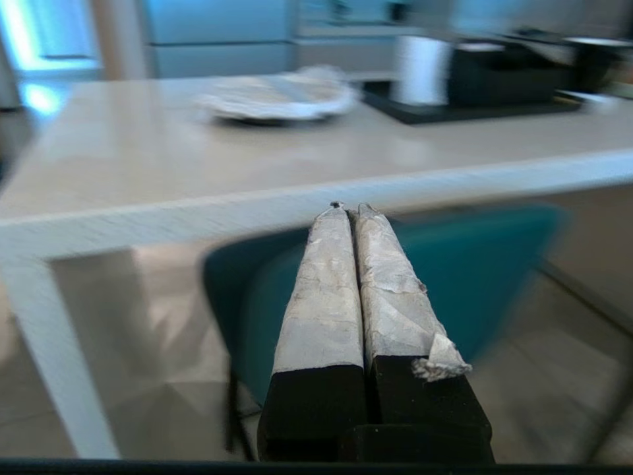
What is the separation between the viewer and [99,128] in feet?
1.730

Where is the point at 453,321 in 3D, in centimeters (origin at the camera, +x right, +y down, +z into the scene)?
(15.6, 9.6, 48.4)

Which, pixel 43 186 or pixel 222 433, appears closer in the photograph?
pixel 43 186

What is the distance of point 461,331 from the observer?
51.1 cm

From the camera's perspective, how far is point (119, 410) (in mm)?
546

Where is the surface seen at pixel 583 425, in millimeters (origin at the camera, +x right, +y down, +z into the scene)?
(749, 527, 1183)

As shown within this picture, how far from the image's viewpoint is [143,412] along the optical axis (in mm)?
734

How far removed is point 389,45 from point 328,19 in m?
0.608

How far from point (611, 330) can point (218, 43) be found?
1.957 metres

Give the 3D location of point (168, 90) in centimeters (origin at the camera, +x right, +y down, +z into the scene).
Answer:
(-25.1, -25.0, 72.0)

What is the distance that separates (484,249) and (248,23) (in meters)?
1.844

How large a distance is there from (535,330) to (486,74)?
1.138 m

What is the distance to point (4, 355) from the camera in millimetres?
1349

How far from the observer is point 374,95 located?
0.702 m

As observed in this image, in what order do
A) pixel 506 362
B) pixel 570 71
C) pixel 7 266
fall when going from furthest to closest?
1. pixel 506 362
2. pixel 570 71
3. pixel 7 266

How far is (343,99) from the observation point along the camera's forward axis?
55.9cm

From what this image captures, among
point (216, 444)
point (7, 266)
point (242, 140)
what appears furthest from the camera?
point (216, 444)

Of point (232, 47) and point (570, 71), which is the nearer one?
point (570, 71)

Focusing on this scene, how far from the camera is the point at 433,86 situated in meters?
0.708

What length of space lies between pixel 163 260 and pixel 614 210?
1.717m

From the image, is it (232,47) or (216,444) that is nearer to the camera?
(216,444)

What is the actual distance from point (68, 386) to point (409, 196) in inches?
15.89

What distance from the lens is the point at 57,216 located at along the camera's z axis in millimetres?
344
